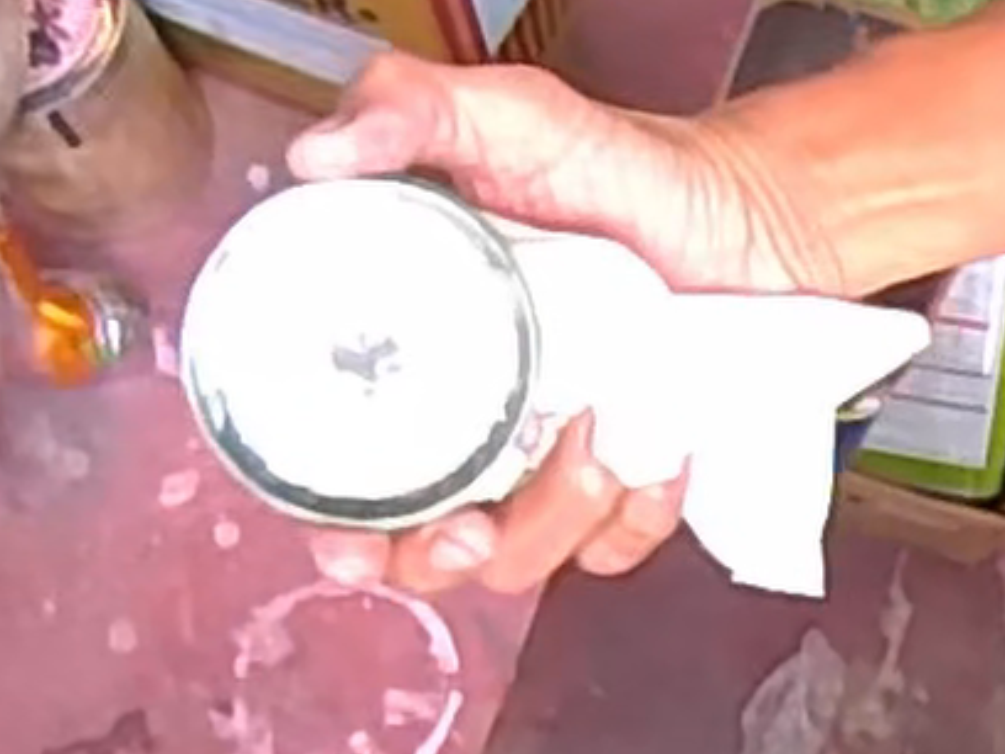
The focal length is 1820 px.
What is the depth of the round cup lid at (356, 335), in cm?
40.6
